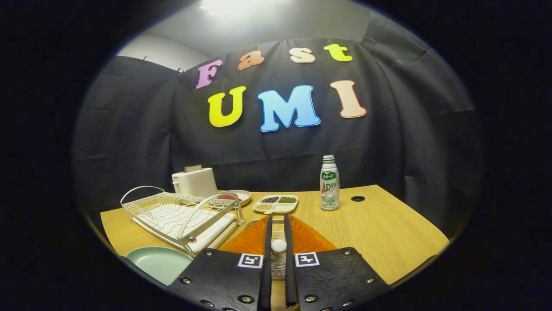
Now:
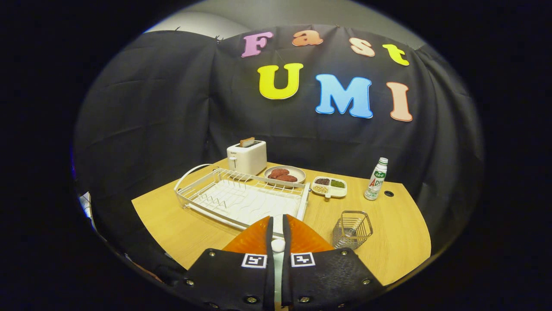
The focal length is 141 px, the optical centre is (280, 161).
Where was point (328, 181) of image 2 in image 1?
[277, 199]
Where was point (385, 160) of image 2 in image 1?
[330, 157]
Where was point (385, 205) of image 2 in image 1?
[353, 212]
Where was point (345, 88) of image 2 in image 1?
[286, 100]
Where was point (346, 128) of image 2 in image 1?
[296, 140]
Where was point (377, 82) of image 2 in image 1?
[321, 85]
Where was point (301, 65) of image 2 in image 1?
[244, 88]
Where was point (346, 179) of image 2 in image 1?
[300, 194]
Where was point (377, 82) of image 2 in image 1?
[320, 86]
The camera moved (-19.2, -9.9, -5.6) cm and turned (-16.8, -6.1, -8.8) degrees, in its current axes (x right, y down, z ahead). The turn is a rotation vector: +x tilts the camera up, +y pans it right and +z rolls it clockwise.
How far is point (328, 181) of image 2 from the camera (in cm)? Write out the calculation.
In image 1: (277, 199)
Lens distortion: too large to triangulate
Depth ≈ 63.4 cm
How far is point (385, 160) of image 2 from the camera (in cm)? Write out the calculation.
In image 1: (330, 157)
Lens distortion: too large to triangulate
Depth ≈ 42.9 cm
